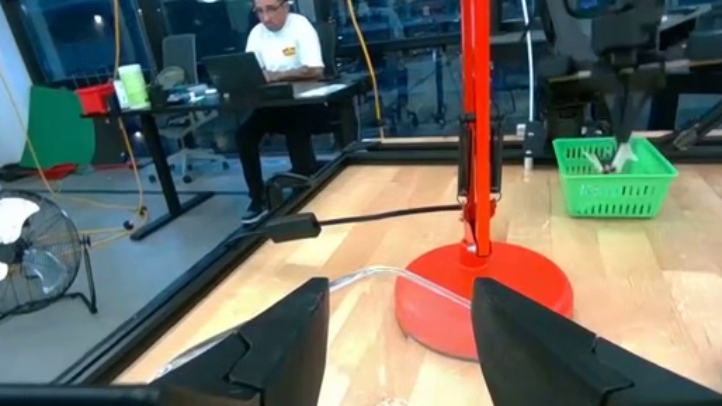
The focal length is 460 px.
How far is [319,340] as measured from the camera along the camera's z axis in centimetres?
9.0

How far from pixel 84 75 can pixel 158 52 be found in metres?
0.847

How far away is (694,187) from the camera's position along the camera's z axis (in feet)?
1.925

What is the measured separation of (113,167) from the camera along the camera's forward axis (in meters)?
3.900

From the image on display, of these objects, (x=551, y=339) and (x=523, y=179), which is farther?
(x=523, y=179)

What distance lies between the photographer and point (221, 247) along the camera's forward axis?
0.541 metres

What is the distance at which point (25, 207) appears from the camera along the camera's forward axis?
6.764 feet

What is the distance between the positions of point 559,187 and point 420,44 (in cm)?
299.9

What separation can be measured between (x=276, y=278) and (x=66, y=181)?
416.7 centimetres

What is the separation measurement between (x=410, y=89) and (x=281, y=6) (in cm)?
139.0

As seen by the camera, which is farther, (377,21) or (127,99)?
(377,21)

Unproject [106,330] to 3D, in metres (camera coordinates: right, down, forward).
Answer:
(-1.117, 0.560, 1.949)

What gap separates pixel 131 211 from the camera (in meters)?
3.223

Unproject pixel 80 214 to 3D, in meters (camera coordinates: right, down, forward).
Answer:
(-2.031, 0.083, 3.251)

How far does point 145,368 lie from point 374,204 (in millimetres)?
380

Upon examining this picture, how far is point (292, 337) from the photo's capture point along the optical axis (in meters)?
0.072

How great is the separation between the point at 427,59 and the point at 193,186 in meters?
2.055

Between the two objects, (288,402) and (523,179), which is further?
(523,179)

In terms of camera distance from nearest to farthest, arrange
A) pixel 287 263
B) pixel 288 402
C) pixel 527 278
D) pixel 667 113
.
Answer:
pixel 288 402 < pixel 527 278 < pixel 287 263 < pixel 667 113

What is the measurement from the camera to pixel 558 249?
485 mm

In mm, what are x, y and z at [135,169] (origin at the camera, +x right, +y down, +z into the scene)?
(-1813, -269, 3633)

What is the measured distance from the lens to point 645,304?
0.385 metres

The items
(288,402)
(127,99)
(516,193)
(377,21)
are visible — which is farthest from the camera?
(377,21)
